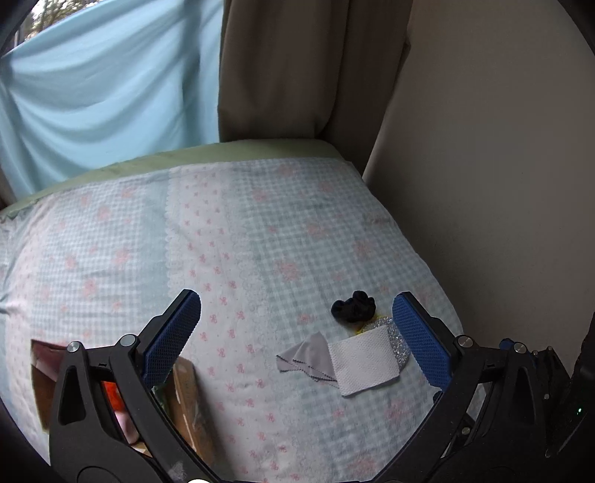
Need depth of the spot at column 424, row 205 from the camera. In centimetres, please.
About 64.3 centimetres.
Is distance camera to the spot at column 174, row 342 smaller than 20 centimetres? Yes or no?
yes
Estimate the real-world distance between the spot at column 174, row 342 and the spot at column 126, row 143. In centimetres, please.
About 99.1 centimetres apart.
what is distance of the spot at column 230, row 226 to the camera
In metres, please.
The camera is 0.474 metres from the spot at column 230, row 226.
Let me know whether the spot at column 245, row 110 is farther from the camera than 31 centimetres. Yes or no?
yes
